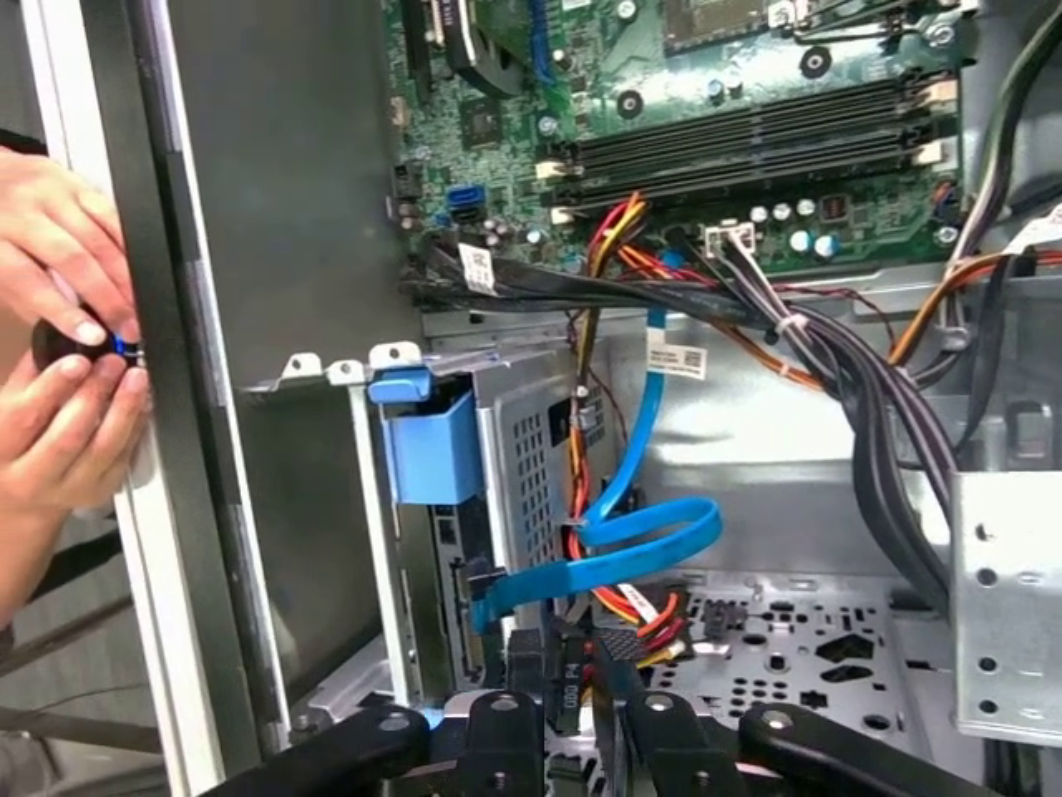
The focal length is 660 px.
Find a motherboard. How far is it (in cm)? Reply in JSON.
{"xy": [787, 123], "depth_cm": 25.9}
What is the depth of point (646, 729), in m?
0.102
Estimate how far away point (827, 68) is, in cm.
25.6
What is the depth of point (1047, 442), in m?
0.180
